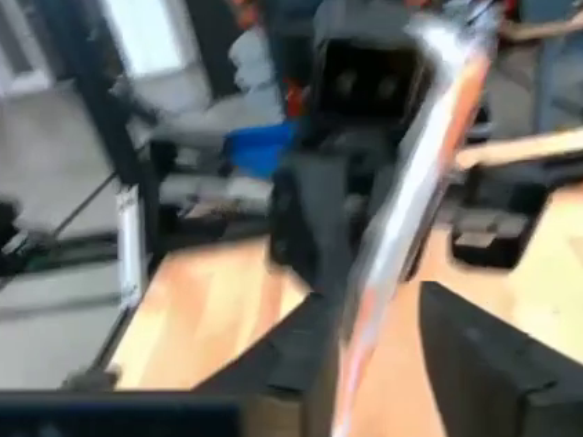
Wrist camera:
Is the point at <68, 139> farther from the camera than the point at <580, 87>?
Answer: yes
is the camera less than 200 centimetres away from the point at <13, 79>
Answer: no
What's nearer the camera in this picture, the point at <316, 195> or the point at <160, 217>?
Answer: point at <316, 195>
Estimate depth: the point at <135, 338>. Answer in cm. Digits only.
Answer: 50.8
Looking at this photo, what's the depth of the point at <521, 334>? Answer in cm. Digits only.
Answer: 7.2
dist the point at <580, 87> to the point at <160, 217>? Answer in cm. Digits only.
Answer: 315.4
